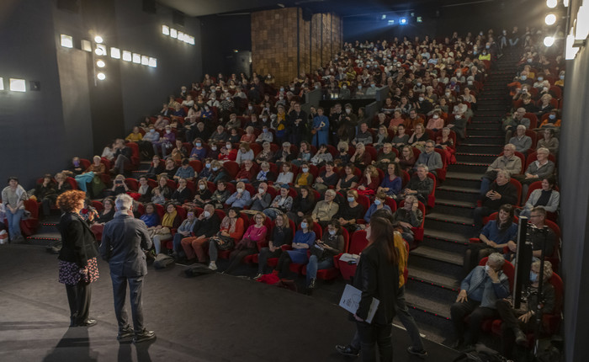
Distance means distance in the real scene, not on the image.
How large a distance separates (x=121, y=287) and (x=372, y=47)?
1627 centimetres

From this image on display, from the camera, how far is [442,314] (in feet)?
12.8

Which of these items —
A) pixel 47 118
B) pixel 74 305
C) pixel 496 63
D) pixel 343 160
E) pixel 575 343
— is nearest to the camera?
pixel 575 343

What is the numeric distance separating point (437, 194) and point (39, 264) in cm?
583

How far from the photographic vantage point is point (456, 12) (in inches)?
697

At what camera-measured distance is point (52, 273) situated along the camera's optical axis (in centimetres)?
505

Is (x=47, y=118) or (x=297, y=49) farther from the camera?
(x=297, y=49)

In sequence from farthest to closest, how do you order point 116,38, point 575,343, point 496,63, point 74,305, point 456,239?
point 496,63, point 116,38, point 456,239, point 74,305, point 575,343

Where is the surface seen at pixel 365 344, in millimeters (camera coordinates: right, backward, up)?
(453, -2463, -1042)

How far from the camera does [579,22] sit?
2982mm

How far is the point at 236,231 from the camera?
5543mm

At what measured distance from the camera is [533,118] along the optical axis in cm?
688

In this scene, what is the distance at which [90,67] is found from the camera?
9352mm

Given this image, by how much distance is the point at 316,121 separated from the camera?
26.9 ft

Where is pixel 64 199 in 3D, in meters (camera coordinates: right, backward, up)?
(-1.98, -3.34, -0.16)

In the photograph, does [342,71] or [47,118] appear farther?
[342,71]

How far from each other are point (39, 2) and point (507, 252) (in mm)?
9720

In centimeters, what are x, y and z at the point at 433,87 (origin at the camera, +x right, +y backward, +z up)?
(341, -946, 229)

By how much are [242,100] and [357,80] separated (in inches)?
135

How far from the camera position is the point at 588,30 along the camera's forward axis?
271cm

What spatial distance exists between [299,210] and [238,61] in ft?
36.5

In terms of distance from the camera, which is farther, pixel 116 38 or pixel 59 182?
pixel 116 38

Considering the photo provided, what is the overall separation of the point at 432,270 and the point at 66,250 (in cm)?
389
